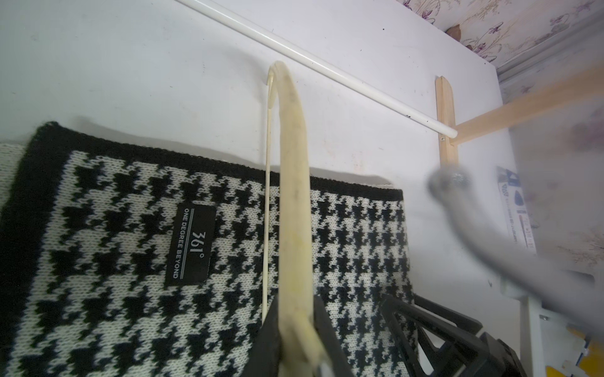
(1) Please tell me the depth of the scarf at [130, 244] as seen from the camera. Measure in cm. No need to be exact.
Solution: 15 centimetres
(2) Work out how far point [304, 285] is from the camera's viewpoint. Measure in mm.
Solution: 75 millimetres
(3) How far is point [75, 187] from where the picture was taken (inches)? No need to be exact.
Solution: 6 inches
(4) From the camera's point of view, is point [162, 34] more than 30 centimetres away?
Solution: no
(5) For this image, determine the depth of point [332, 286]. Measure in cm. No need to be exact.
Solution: 20 centimetres
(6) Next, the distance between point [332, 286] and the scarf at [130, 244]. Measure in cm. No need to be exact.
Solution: 17 centimetres
